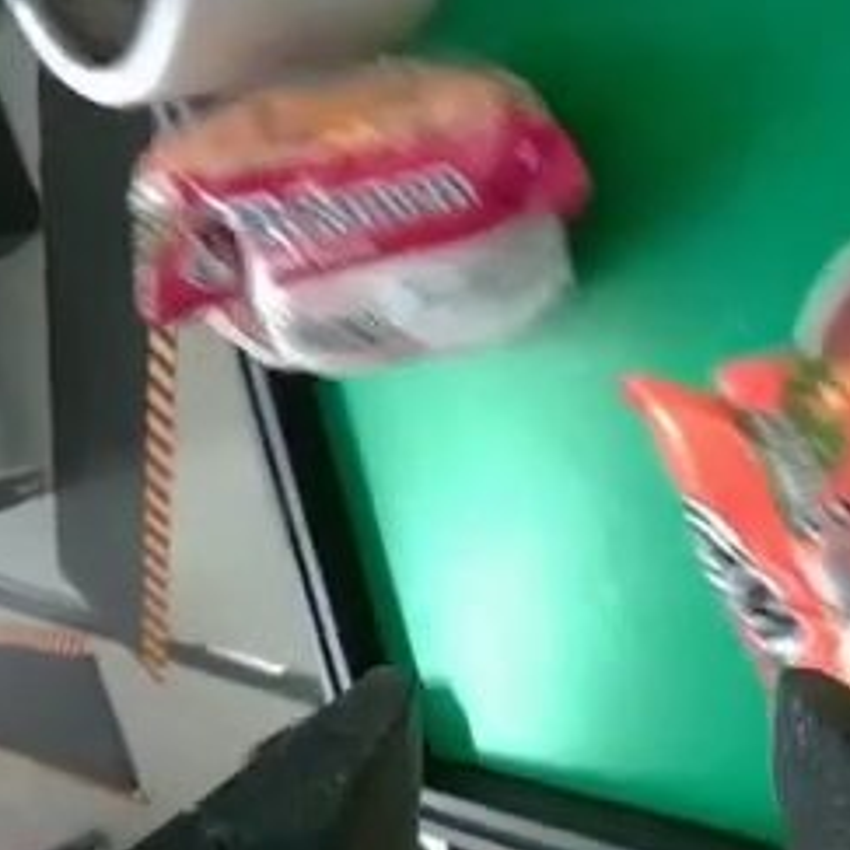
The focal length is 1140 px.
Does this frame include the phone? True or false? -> False
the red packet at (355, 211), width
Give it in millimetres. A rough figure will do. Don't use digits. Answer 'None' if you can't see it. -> Sixty-two millimetres
